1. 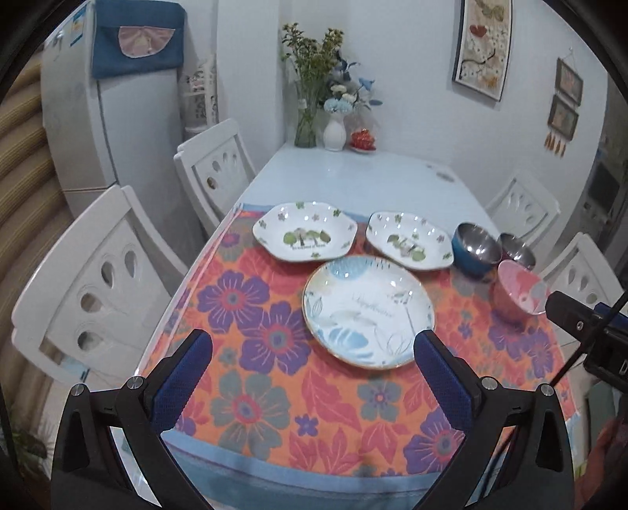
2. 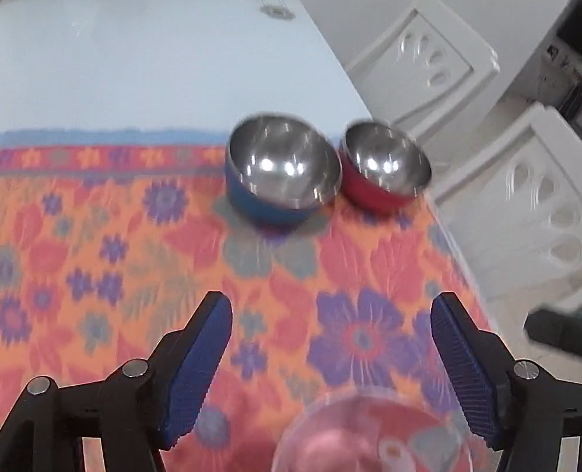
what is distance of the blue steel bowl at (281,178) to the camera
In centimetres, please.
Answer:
38.6 centimetres
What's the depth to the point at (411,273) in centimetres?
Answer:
39.0 centimetres
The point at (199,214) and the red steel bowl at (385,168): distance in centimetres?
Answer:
23.4 centimetres
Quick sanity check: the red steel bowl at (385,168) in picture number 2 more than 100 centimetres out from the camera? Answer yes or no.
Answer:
no
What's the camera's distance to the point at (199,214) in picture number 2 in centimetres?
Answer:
35.6 centimetres
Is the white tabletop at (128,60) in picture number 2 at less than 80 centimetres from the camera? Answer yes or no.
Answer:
yes
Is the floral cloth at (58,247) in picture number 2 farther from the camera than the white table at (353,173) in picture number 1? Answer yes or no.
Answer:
no
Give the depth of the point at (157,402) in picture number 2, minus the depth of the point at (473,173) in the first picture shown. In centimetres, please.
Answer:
-86.6 centimetres
